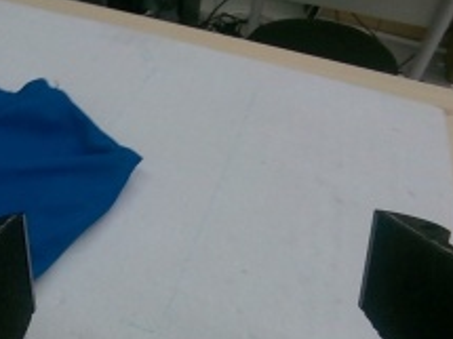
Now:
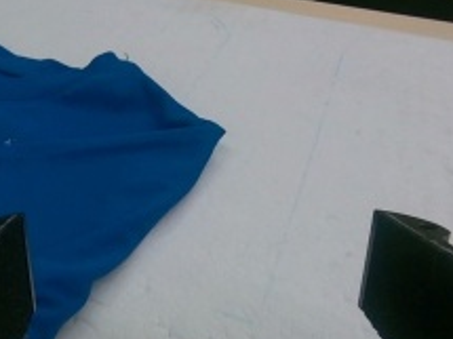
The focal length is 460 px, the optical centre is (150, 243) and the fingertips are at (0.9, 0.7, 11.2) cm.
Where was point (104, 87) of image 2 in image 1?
[33, 112]
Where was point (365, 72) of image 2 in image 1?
[275, 109]
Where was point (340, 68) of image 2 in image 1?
[253, 104]
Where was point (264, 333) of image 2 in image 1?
out of view
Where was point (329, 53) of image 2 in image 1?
[245, 90]
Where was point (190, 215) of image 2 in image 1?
[106, 234]
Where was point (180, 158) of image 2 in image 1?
[99, 182]
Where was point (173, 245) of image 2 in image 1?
[88, 261]
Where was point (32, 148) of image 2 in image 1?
out of view
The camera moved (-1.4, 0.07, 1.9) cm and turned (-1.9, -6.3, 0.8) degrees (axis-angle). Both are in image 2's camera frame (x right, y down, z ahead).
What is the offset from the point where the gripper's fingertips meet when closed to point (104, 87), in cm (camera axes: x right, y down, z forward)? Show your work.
Same point in image 1: (33, 112)
Lens distortion: small
Without the rotation = (33, 112) rotated by (1.9, 6.3, -0.8) degrees = (83, 100)
Disparity in x = 83 − 104 = -21 px
Pixels from centre = 83 − 150 = -67 px
Depth = (focal length × move right − pixels from centre × move ahead) ÷ disparity = (460 × (-1.4) − (-67) × 1.9) ÷ (-21) = (-644 − (-127.3)) ÷ (-21) = -516.7 ÷ (-21) = 24.6 cm
Right of the camera = (x − centre x) × depth ÷ focal length = (104 − 150) × 24.6 ÷ 460 = -2.5 cm
Down from the camera = (y − centre y) × depth ÷ focal length = (87 − 243) × 24.6 ÷ 460 = -8.3 cm
From the fingertips = (right, down, depth) − fingertips = (-2.5, -8.3, 24.6) − (0.9, 0.7, 11.2) = (-3.4, -9.0, 13.4) cm
Between the fingers? no
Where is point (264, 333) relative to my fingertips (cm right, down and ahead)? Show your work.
Same point in image 1: out of view, so can't triangulate
Depth by eye ≈ 15.5 cm
Right of the camera = (x − centre x) × depth ÷ focal length = (264 − 150) × 15.5 ÷ 460 = 3.8 cm
Down from the camera = (y − centre y) × depth ÷ focal length = (333 − 243) × 15.5 ÷ 460 = 3.0 cm
From the fingertips = (right, down, depth) − fingertips = (3.8, 3.0, 15.5) − (0.9, 0.7, 11.2) = (2.9, 2.3, 4.3) cm
Between the fingers? no
